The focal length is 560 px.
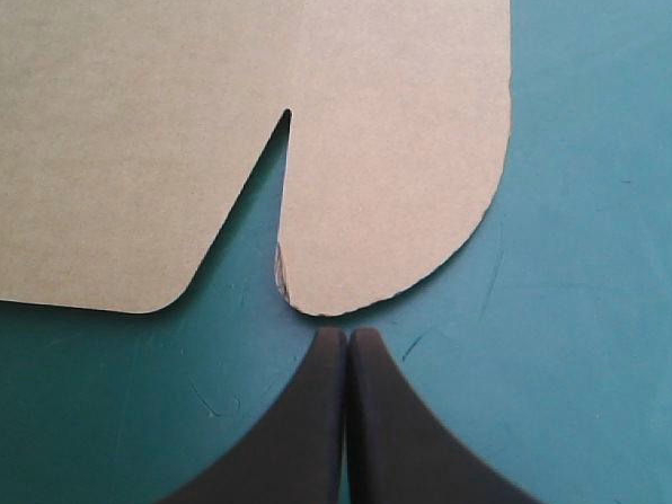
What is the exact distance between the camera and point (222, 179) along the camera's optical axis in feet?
0.791

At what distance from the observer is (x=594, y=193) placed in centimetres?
22.9

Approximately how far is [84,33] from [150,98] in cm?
5.5

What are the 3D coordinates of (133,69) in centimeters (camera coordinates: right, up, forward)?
(-9.6, 8.7, 26.4)

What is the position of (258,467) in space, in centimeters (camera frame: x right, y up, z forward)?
(-1.0, -2.7, 7.1)

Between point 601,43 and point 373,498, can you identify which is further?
point 601,43

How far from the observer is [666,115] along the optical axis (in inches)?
9.48

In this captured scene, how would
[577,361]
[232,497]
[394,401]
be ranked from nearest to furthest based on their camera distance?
[232,497] → [394,401] → [577,361]

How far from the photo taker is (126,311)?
0.222 m

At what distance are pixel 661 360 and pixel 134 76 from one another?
9.93 inches

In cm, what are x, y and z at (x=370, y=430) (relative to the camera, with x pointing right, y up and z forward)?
(0.5, -2.5, 8.2)

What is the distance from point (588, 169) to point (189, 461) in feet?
0.632

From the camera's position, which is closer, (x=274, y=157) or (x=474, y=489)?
(x=474, y=489)

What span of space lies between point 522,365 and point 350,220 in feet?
0.285

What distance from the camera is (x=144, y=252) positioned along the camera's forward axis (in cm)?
23.2

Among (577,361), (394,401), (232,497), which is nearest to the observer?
(232,497)

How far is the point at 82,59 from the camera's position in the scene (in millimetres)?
268

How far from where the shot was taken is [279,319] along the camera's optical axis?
216mm

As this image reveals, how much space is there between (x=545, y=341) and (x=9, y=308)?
20.7cm

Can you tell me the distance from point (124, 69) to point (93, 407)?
15.4 cm

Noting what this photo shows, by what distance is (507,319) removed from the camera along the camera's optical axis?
8.36 inches

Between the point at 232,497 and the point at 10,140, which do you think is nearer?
the point at 232,497

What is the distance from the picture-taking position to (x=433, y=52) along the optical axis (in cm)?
25.9
